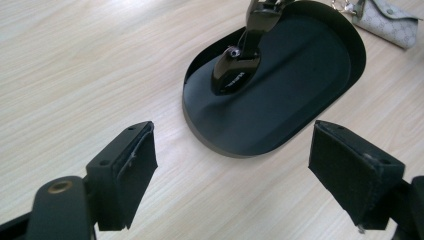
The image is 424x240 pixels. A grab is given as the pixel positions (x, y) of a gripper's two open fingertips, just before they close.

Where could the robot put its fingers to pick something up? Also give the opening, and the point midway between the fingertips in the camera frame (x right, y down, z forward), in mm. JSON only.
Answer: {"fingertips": [[198, 152], [211, 136]], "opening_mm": 25, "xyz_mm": [-8, 29, 259]}

